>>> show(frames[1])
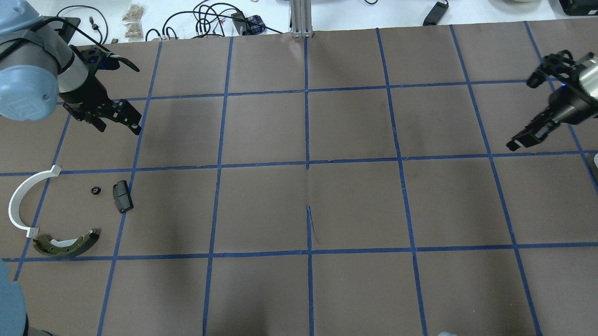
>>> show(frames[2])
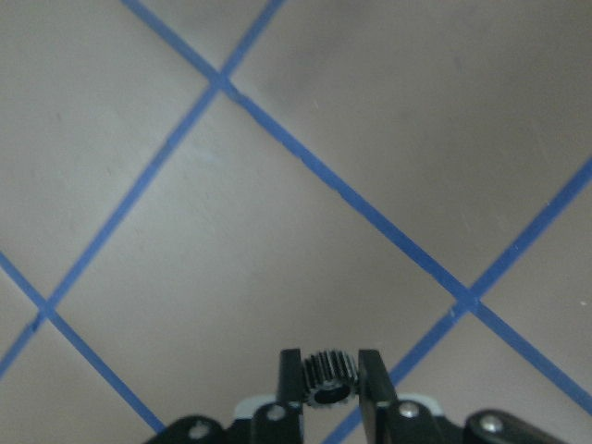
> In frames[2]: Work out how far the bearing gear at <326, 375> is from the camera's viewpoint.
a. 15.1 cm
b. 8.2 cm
a
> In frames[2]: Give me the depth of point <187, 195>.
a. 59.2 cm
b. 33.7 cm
b
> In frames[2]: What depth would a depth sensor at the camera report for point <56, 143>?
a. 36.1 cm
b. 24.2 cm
a
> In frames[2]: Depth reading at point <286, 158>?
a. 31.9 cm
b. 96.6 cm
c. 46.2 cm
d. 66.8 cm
a
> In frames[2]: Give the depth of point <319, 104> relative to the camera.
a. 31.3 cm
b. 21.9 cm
a
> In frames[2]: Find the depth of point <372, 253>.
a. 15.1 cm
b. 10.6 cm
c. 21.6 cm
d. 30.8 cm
d
